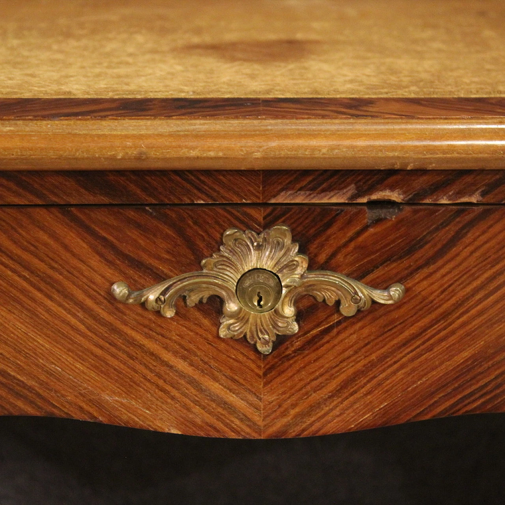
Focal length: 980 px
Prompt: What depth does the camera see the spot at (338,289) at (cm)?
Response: 42.2 cm

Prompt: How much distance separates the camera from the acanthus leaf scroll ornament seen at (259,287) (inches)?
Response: 16.5 in

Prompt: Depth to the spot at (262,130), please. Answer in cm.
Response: 38.3 cm

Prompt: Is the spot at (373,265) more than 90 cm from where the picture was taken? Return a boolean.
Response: False

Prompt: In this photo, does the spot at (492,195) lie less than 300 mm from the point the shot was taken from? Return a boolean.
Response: False

